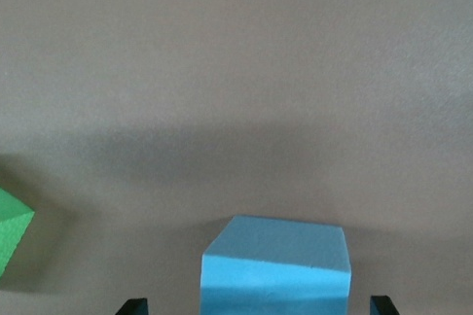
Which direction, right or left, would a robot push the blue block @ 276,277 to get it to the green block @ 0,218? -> Left.
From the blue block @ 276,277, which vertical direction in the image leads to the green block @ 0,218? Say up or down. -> Up.
